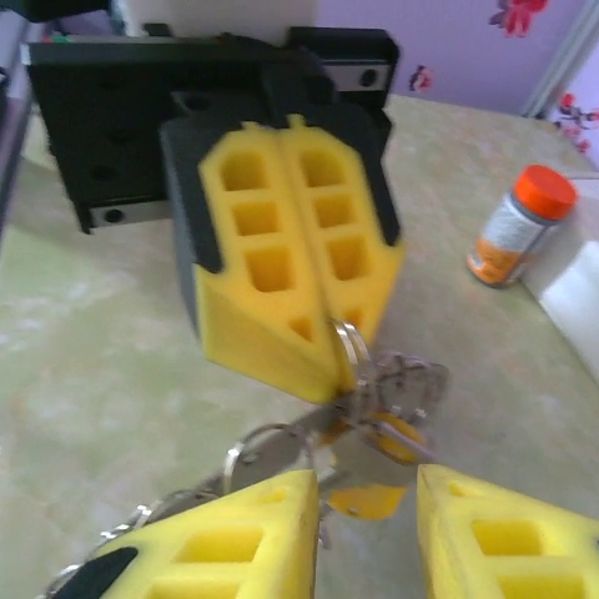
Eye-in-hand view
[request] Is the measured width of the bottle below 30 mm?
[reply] No.
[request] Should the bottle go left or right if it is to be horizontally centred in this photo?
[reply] left
